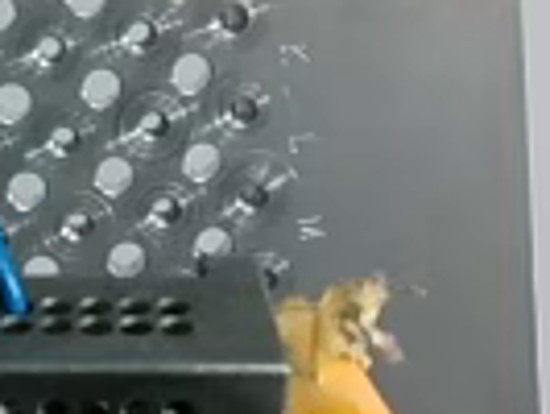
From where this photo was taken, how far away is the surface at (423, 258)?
It's about 29.9 centimeters away.
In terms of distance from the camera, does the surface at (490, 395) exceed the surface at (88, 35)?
Yes.
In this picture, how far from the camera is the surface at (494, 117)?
It's 29.4 centimeters away.
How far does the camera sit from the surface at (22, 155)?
Approximately 27.4 centimeters.
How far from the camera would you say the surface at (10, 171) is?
27.4 centimeters, roughly.
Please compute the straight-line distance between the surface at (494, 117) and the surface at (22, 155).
Roughly 10.7 centimeters.
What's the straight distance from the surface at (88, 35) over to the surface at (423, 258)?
Looks like 9.4 centimeters.
